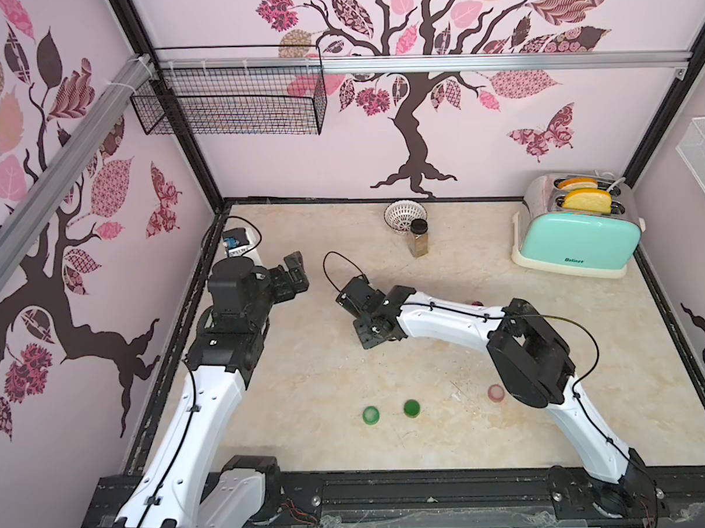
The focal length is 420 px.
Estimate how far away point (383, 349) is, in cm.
94.7
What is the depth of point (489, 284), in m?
1.054
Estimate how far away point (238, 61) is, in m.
0.916
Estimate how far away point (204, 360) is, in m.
0.537
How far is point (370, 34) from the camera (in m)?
0.913
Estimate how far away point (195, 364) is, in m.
0.531
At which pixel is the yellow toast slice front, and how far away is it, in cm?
(594, 200), 95.3 cm
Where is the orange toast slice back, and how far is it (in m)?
(573, 183), 0.988 m
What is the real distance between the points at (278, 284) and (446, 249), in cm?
53.3
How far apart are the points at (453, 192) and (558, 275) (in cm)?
38.0
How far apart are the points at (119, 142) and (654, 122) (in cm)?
122.7
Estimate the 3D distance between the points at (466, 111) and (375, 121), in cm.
23.1
